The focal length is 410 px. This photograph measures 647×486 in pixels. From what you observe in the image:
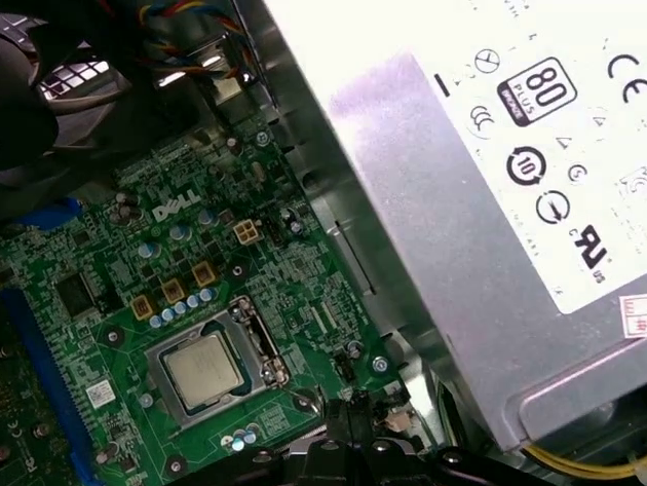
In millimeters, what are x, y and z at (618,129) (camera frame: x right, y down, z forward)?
(50, -19, 69)

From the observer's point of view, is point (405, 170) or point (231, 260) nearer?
point (405, 170)

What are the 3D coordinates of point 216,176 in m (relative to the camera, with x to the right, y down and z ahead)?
(-0.057, -0.035, 0.215)

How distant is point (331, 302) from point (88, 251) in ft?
0.44

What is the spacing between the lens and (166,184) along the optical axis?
217 mm

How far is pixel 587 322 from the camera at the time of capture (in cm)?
6.8

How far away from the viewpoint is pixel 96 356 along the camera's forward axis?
21.3 centimetres

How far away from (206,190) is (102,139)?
64mm

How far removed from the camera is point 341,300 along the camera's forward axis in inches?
8.28

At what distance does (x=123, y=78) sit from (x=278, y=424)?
0.17 m

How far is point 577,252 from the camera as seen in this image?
0.07 m

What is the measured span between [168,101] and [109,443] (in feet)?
0.58

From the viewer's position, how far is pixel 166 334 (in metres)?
0.21

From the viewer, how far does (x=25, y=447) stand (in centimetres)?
17.6

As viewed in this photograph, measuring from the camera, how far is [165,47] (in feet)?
0.54

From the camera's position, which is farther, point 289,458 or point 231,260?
point 231,260

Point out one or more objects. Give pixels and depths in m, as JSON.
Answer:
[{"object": "silver power supply", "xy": [487, 201], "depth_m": 0.069}]

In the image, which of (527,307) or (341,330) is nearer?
(527,307)
